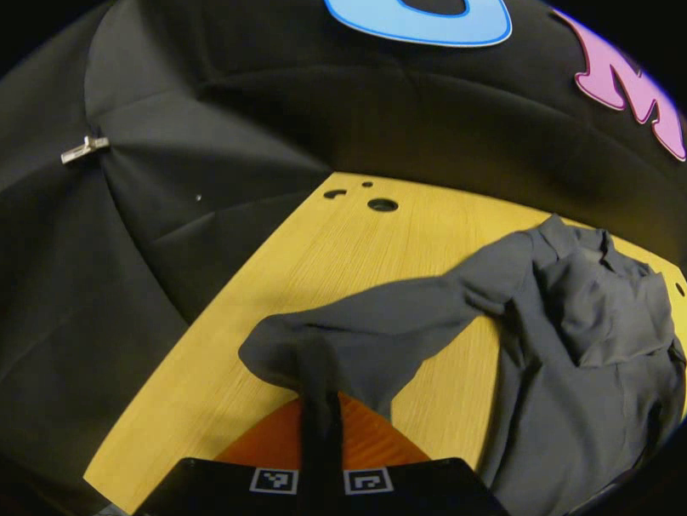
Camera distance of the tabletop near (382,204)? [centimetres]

Roughly 47.1 cm from the viewpoint.

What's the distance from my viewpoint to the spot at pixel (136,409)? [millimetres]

161 mm from the camera.

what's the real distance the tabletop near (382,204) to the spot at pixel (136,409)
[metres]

My estimate is 0.486 m.

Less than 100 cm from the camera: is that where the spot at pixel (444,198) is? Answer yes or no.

yes

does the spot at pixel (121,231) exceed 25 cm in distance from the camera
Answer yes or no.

yes

